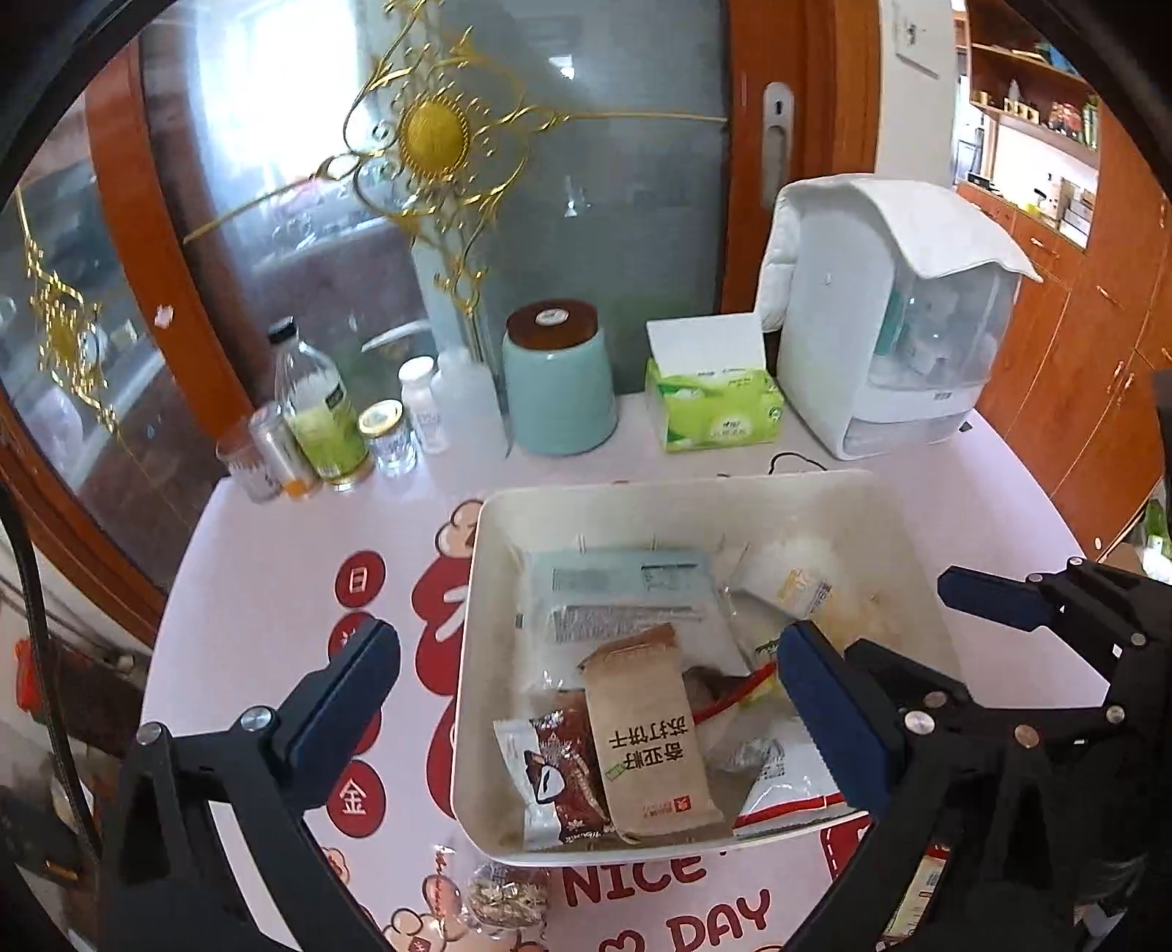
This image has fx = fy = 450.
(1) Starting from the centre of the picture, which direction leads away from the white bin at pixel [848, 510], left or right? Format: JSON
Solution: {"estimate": "left"}
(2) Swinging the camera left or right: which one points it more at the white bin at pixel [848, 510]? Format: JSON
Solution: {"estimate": "right"}
